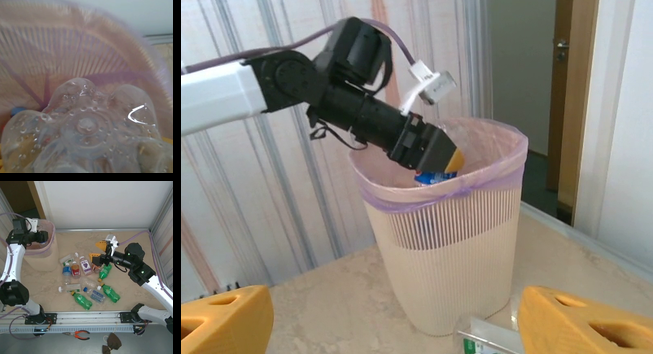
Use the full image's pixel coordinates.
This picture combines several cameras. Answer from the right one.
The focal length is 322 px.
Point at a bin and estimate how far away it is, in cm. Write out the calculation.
Pixel: (444, 252)
Endpoints: (378, 248), (521, 201)
Size in the image = √((521 - 378)² + (248 - 201)²) = 151 px
Real size ≈ 23.1 cm
Distance = focal length × real size / size in the image = 322 × 23.1 / 151 = 49.3 cm
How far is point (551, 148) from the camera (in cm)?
220.2
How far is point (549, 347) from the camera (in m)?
0.077
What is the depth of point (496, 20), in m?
2.505
